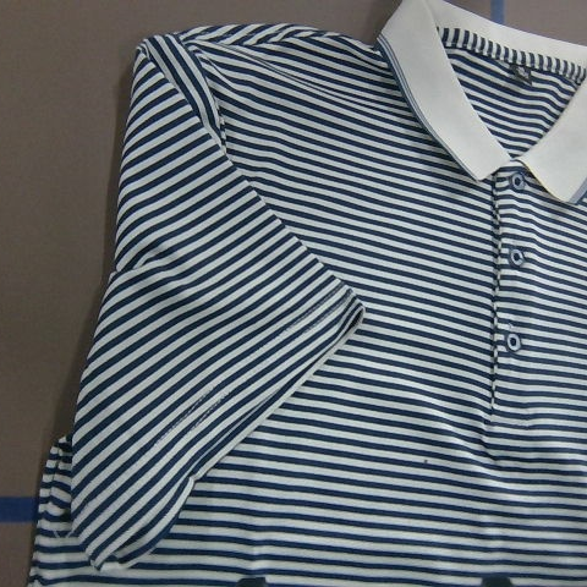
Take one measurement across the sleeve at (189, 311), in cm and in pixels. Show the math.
True span ~ 11.6 cm
Edge pixels: (103, 297), (347, 338)
Span in the image = sqrt((347 - 103)**2 + (338 - 297)**2) = 247 px
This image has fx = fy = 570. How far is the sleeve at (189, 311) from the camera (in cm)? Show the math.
Distance = focal length * true span / span in the image = 570 * 11.6 / 247 = 26.8 cm
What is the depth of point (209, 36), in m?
0.302
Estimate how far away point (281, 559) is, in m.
0.258
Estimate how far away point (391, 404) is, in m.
0.292
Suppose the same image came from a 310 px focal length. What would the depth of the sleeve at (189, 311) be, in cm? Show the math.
Distance = focal length * true span / span in the image = 310 * 11.6 / 247 = 14.6 cm
